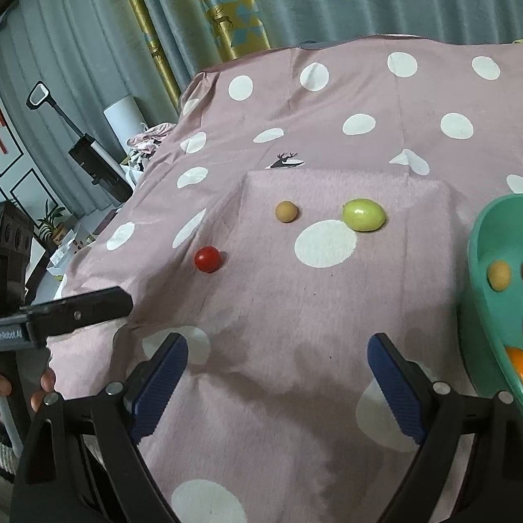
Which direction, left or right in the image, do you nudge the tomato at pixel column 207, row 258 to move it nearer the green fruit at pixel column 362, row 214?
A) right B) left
A)
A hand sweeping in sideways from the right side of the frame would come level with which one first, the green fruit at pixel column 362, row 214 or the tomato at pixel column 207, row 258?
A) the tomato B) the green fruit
B)
